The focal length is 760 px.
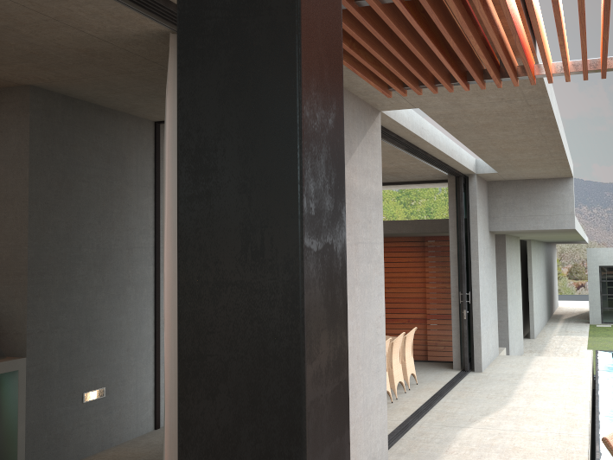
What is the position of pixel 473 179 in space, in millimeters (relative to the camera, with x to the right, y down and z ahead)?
(2790, -848, 12741)

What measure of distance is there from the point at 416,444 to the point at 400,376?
8.62ft

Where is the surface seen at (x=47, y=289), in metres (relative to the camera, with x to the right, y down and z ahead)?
(-2.00, 0.46, 5.94)

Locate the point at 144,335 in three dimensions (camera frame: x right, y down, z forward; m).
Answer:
(-1.51, 0.98, 7.19)

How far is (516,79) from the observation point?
5043mm

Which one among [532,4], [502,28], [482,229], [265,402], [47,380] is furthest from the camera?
[482,229]

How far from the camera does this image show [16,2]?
3.91 meters

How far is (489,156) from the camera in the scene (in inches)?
414

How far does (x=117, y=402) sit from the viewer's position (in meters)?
6.76

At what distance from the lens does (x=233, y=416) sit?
671mm

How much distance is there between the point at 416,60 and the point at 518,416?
5.82m

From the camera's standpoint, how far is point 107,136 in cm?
670

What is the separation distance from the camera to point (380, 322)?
270 inches

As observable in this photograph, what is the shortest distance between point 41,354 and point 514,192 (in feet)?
32.9

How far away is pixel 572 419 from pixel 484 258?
470 centimetres

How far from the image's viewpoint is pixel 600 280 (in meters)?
28.1

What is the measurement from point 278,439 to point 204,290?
14 cm

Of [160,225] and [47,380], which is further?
[160,225]

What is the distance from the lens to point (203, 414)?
68 cm

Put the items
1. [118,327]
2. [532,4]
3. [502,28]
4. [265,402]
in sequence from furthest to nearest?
[118,327] > [502,28] > [532,4] > [265,402]

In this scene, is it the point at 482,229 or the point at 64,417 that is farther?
the point at 482,229

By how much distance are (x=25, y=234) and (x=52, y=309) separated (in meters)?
0.64

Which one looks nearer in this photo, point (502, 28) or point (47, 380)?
point (502, 28)
